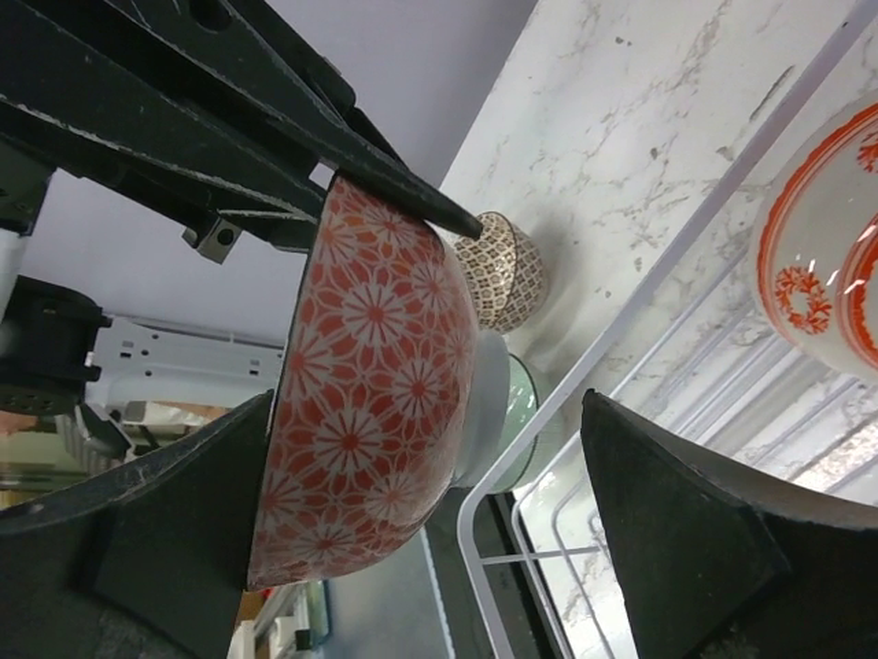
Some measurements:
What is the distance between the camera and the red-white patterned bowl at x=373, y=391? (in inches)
Around 4.3 inches
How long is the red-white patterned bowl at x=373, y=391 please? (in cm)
Around 8.5 centimetres
